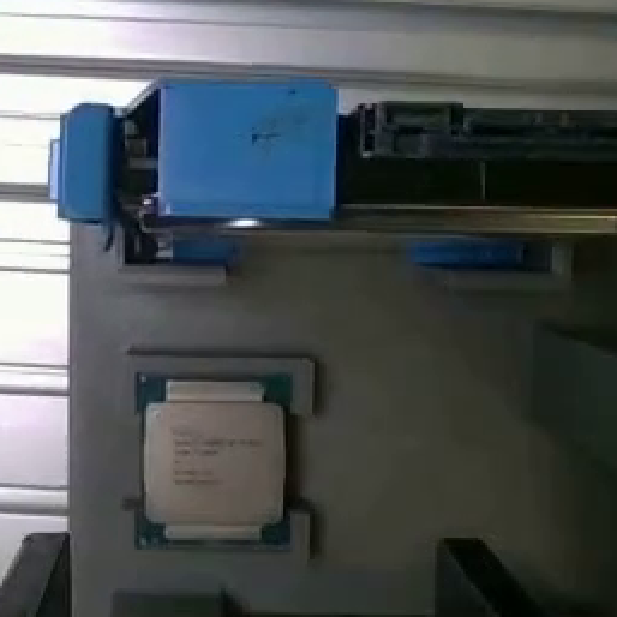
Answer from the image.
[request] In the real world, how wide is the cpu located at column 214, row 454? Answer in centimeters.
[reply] 4.3 cm
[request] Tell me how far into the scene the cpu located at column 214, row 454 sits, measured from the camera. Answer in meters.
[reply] 0.282 m
